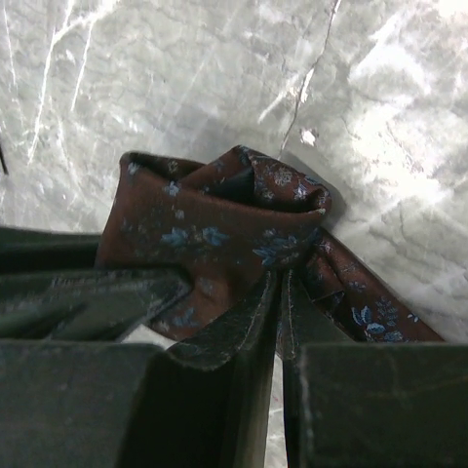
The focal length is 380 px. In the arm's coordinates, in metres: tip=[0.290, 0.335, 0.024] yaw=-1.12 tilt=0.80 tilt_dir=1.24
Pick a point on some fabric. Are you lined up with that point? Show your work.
Fabric: pixel (230, 218)
Spot straight below the gripper: (295, 270)
Error right in the image ≈ -0.004 m
Error up in the image ≈ 0.029 m
Image right, in the arm's axes = (cos(yaw), sin(yaw)) = (cos(-1.12), sin(-1.12)) = (0.436, -0.900)
Image up, in the arm's axes = (-sin(yaw), cos(yaw)) = (0.900, 0.436)
Move = error right × image right + error up × image up = -0.004 × (0.436, -0.900) + 0.029 × (0.900, 0.436) = (0.024, 0.016) m
New position = tip + move = (0.290, 0.335) + (0.024, 0.016) = (0.314, 0.351) m
Length of the move = √(0.024² + 0.016²) = 0.029 m
Lined up (within 0.02 m)? 0.029 ≥ 0.02, so no
